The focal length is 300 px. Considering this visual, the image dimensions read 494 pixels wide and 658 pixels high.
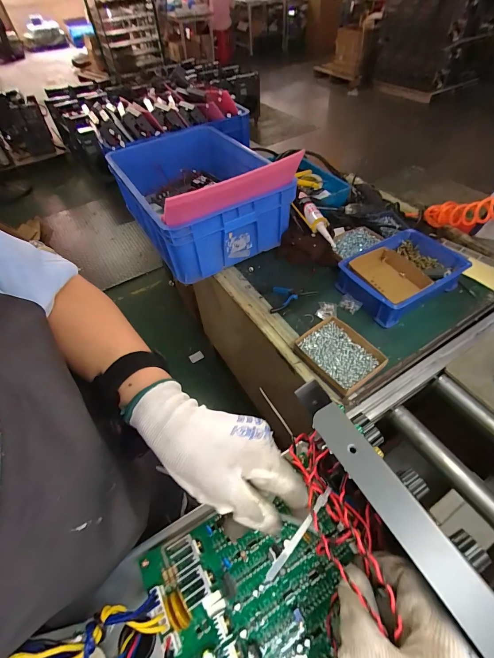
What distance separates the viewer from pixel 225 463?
0.713ft

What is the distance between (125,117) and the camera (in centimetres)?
109.9

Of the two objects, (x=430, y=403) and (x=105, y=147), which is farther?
(x=105, y=147)

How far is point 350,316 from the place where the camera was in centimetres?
82.6

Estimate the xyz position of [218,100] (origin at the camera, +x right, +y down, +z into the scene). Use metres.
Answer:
(-0.109, -0.876, 1.161)

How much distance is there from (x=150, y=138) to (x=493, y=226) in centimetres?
118.3

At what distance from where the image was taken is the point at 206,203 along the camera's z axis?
2.439ft

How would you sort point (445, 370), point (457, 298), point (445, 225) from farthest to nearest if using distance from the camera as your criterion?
1. point (445, 225)
2. point (457, 298)
3. point (445, 370)

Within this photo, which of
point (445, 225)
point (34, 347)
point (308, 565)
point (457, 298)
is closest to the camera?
point (34, 347)

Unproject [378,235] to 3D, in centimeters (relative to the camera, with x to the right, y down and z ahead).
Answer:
(42.1, -29.9, 97.1)

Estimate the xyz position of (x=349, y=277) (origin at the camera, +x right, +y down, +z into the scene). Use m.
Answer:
(0.275, -0.139, 0.811)

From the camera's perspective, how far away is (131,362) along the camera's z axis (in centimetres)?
27.4

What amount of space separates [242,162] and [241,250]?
386mm

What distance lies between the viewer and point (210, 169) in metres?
1.185

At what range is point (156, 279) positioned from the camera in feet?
6.888

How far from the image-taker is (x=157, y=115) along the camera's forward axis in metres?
1.140

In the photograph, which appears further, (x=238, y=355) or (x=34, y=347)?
(x=238, y=355)

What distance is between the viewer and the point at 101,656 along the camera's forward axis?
226 millimetres

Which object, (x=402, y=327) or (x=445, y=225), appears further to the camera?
(x=445, y=225)

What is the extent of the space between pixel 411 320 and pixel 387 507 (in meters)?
0.706

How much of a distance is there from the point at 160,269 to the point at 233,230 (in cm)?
136.9

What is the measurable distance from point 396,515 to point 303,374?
0.534 m

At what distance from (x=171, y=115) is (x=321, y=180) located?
0.612m
